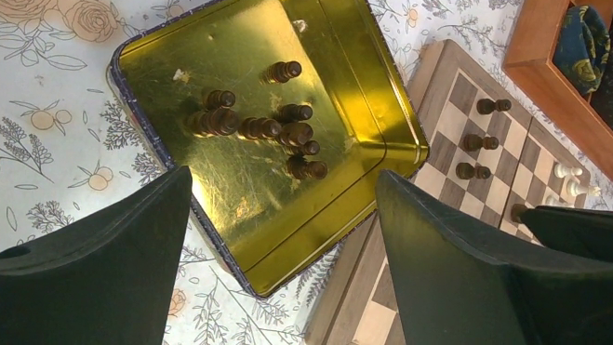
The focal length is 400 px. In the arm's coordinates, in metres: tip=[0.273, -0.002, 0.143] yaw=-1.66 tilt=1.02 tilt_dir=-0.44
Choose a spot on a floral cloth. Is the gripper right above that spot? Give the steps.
Floral cloth: at (580, 54)
Going straight down, the gripper lands at: (190, 164)
Offset right in the image ~ 0.364 m
Offset up in the image ~ 0.103 m
Image right, in the arm's axes = (cos(yaw), sin(yaw)) = (cos(-1.66), sin(-1.66)) = (-0.089, -0.996)
Image up, in the arm's axes = (-sin(yaw), cos(yaw)) = (0.996, -0.089)
Move = offset right * image right + offset up * image up = 0.364 * (-0.089, -0.996) + 0.103 * (0.996, -0.089) = (0.070, -0.372) m
New position = tip + move = (0.273, -0.002) + (0.070, -0.372) = (0.343, -0.374) m
Distance to move = sqrt(0.070**2 + (-0.372)**2) = 0.379 m
Lined up (within 0.02 m)? 0.379 >= 0.02, so no
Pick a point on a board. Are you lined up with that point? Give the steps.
Board: at (359, 319)
Going straight down, the gripper lands at: (190, 164)
Offset right in the image ~ 0.125 m
Offset up in the image ~ -0.119 m
Image right, in the arm's axes = (cos(yaw), sin(yaw)) = (cos(-1.66), sin(-1.66)) = (-0.089, -0.996)
Image up, in the arm's axes = (-sin(yaw), cos(yaw)) = (0.996, -0.089)
Move = offset right * image right + offset up * image up = 0.125 * (-0.089, -0.996) + (-0.119) * (0.996, -0.089) = (-0.130, -0.114) m
New position = tip + move = (0.273, -0.002) + (-0.130, -0.114) = (0.143, -0.116) m
Distance to move = sqrt((-0.130)**2 + (-0.114)**2) = 0.173 m
Lined up (within 0.02 m)? 0.173 >= 0.02, so no
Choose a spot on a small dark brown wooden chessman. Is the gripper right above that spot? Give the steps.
Small dark brown wooden chessman: at (282, 71)
Going straight down, the gripper lands at: (190, 164)
Offset right in the image ~ 0.060 m
Offset up in the image ~ 0.066 m
Image right, in the arm's axes = (cos(yaw), sin(yaw)) = (cos(-1.66), sin(-1.66)) = (-0.089, -0.996)
Image up, in the arm's axes = (-sin(yaw), cos(yaw)) = (0.996, -0.089)
Move = offset right * image right + offset up * image up = 0.060 * (-0.089, -0.996) + 0.066 * (0.996, -0.089) = (0.060, -0.066) m
New position = tip + move = (0.273, -0.002) + (0.060, -0.066) = (0.333, -0.068) m
Distance to move = sqrt(0.060**2 + (-0.066)**2) = 0.089 m
Lined up (within 0.02 m)? 0.089 >= 0.02, so no
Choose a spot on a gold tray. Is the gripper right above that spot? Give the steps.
Gold tray: at (273, 218)
Going straight down, the gripper lands at: (190, 164)
Offset right in the image ~ 0.061 m
Offset up in the image ~ -0.041 m
Image right, in the arm's axes = (cos(yaw), sin(yaw)) = (cos(-1.66), sin(-1.66)) = (-0.089, -0.996)
Image up, in the arm's axes = (-sin(yaw), cos(yaw)) = (0.996, -0.089)
Move = offset right * image right + offset up * image up = 0.061 * (-0.089, -0.996) + (-0.041) * (0.996, -0.089) = (-0.046, -0.057) m
New position = tip + move = (0.273, -0.002) + (-0.046, -0.057) = (0.227, -0.059) m
Distance to move = sqrt((-0.046)**2 + (-0.057)**2) = 0.073 m
Lined up (within 0.02 m)? 0.073 >= 0.02, so no
